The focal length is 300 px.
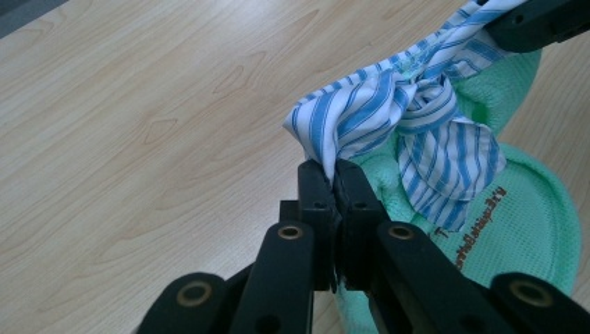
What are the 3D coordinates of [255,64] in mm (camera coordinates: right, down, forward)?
(-33, -88, 260)

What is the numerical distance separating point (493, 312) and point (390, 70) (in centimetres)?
7.3

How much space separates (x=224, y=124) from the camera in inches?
9.41

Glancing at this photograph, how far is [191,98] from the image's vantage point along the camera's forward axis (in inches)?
9.75

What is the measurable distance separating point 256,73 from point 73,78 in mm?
157

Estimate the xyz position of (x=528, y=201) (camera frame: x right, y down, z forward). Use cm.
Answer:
(15.4, 2.3, 19.6)

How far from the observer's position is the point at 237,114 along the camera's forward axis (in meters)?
0.242

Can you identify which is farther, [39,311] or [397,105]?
[39,311]

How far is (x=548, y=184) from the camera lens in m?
0.200

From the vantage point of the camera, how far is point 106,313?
190mm

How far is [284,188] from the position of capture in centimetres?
22.1

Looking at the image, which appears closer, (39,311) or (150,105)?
(39,311)

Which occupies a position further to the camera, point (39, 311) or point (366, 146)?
point (39, 311)

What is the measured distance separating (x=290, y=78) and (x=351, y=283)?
8.10 inches

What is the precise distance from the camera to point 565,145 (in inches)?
9.14

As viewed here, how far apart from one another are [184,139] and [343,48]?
0.158m

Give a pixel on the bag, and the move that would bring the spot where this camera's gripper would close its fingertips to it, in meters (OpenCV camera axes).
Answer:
(514,230), offset (0.128, 0.034, 0.076)

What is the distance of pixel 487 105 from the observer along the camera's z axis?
0.134 metres
